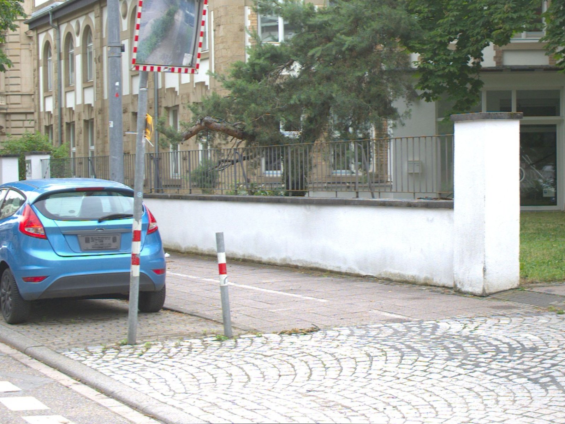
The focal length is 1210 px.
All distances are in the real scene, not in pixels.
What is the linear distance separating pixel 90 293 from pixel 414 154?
20621mm

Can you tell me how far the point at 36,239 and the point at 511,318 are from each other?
4687 millimetres

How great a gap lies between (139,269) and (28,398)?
1.98 m

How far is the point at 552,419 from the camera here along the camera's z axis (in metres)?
7.48

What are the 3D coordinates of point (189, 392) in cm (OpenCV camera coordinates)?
(-65, 126, 853)

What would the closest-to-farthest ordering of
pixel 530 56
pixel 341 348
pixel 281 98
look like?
pixel 341 348
pixel 281 98
pixel 530 56

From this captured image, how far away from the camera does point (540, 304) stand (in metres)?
12.3

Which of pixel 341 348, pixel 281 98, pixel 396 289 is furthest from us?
pixel 281 98

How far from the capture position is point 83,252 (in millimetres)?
12018

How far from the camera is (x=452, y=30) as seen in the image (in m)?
26.2

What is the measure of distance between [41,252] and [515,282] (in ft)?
16.2

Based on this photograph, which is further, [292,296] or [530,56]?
[530,56]

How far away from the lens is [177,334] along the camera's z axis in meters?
11.1

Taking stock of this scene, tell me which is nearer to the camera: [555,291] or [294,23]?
[555,291]

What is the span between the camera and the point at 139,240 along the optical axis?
10099 mm

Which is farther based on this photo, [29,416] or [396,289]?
[396,289]

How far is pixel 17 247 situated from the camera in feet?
40.3

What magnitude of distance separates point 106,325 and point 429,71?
1881 centimetres

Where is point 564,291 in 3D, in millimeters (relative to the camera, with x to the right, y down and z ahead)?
(2994, 838, 12859)

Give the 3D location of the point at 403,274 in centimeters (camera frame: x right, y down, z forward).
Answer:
(144, 73, 1443)

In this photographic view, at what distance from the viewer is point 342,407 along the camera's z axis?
8113 mm

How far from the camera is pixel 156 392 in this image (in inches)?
340

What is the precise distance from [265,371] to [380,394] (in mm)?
1106
